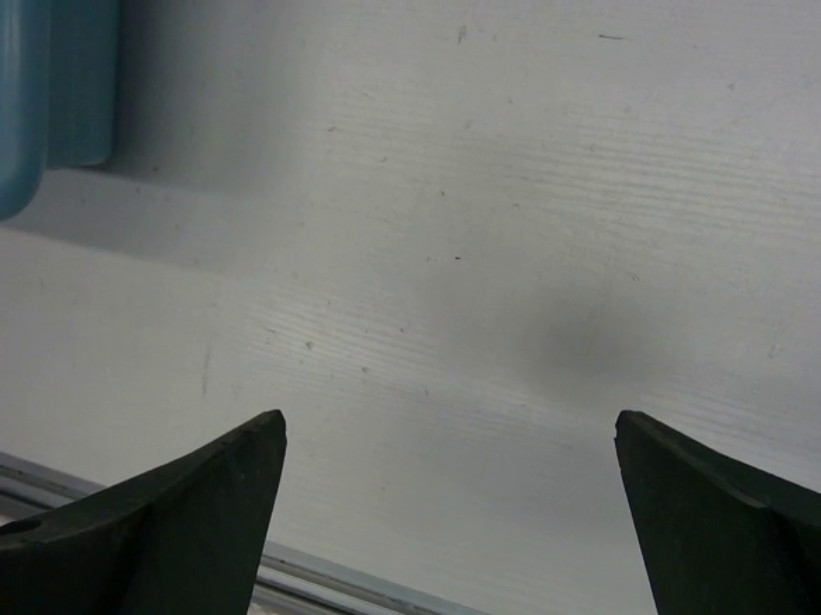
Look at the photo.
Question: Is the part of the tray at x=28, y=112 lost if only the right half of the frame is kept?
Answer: yes

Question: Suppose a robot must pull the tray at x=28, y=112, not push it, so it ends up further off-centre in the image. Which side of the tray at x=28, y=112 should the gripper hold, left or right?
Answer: left

